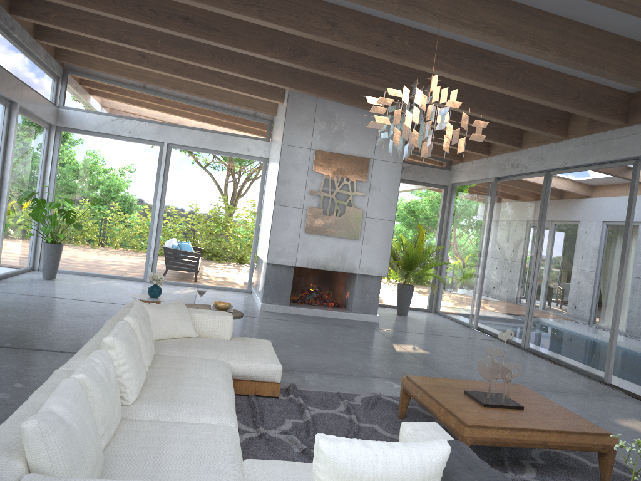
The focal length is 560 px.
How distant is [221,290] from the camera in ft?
35.2

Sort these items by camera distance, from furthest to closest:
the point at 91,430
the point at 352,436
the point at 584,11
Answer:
1. the point at 584,11
2. the point at 352,436
3. the point at 91,430

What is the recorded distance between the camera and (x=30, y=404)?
2250 millimetres

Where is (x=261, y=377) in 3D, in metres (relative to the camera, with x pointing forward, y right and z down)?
(4.38, -0.47, 1.08)

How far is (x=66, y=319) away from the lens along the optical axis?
6363mm

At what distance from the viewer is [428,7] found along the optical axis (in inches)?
194

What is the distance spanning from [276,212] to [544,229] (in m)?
4.12

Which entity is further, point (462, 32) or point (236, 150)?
point (236, 150)

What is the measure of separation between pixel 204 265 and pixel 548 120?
6616mm

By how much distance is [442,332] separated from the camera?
9.14m

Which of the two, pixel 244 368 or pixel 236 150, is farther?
pixel 236 150

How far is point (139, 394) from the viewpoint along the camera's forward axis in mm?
3177

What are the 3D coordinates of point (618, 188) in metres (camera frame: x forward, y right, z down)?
(6.94, 3.73, -0.65)

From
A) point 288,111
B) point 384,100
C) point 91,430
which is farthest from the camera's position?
point 288,111

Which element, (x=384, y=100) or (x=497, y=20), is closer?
(x=384, y=100)

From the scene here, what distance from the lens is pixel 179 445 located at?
8.39ft

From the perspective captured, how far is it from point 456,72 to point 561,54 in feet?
4.22

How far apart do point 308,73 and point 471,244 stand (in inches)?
178

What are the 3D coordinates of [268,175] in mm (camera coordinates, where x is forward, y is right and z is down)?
(10554, -994, -1232)

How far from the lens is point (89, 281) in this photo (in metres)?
9.67

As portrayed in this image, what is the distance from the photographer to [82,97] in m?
10.3

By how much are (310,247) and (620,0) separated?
5.84m

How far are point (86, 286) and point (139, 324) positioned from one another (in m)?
6.03
